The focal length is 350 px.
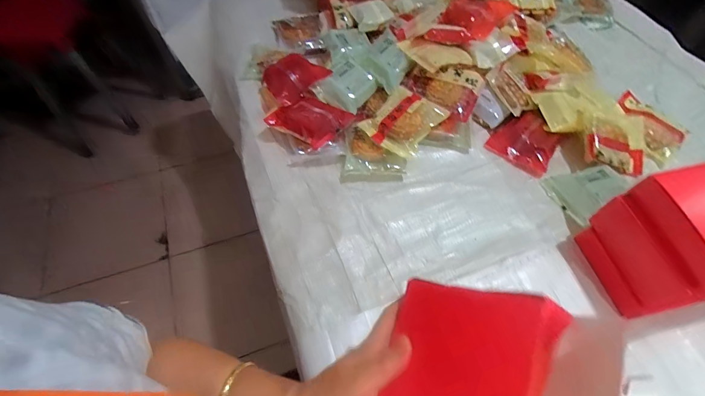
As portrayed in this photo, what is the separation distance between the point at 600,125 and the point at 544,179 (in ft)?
0.42

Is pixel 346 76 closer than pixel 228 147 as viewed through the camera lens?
Yes

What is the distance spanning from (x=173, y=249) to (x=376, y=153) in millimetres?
1174

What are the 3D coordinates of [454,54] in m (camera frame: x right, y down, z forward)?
(0.191, -0.267, 0.648)

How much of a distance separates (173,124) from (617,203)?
155.2 cm

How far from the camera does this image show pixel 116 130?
1.52 metres

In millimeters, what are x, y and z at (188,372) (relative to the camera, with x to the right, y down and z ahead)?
(-157, 167, 333)

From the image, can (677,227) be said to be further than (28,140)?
No

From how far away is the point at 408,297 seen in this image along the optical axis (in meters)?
0.32

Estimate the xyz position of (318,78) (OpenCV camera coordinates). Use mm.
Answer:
(-65, -226, 661)

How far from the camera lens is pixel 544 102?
0.62 metres

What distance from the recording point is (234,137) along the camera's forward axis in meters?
0.96

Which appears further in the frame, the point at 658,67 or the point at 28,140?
the point at 28,140

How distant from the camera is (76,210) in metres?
1.40

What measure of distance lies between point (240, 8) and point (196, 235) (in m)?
0.96

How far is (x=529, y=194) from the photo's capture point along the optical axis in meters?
0.58

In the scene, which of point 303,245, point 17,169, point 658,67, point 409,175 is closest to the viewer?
point 303,245

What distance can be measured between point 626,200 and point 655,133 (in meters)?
0.29

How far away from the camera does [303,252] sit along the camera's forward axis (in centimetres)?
53.9

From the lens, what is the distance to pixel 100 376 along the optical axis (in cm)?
21.3

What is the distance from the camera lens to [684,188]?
0.40 meters

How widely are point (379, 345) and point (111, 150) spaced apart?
5.319 feet

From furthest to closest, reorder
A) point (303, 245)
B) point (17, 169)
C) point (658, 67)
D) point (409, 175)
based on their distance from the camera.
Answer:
point (17, 169)
point (658, 67)
point (409, 175)
point (303, 245)
